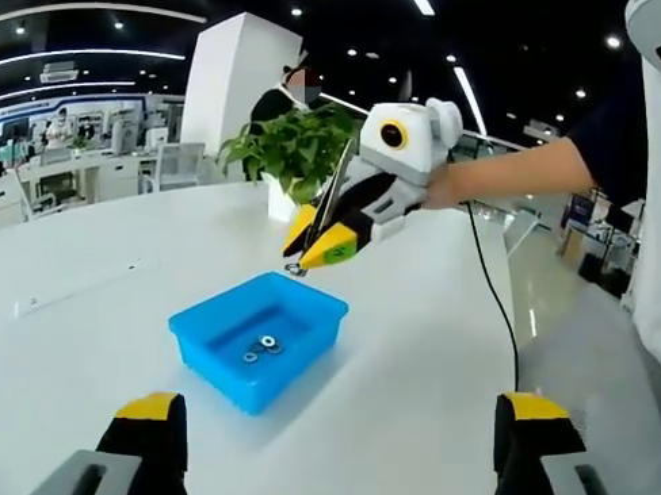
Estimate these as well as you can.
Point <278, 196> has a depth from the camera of 76.6 centimetres.
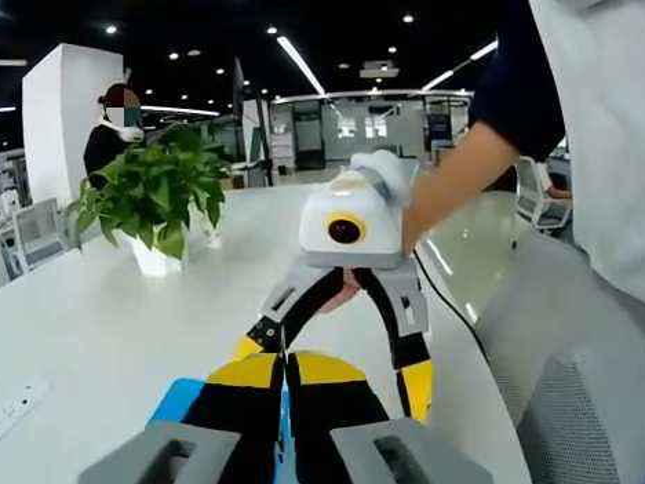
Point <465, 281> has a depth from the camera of 213.6 centimetres.
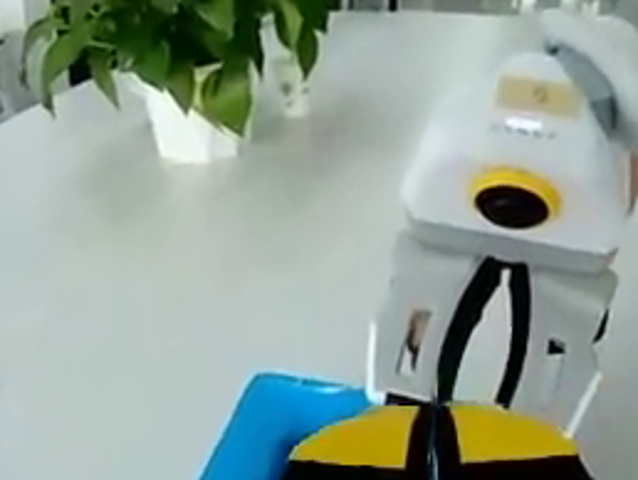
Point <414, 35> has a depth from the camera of 126.1 centimetres.
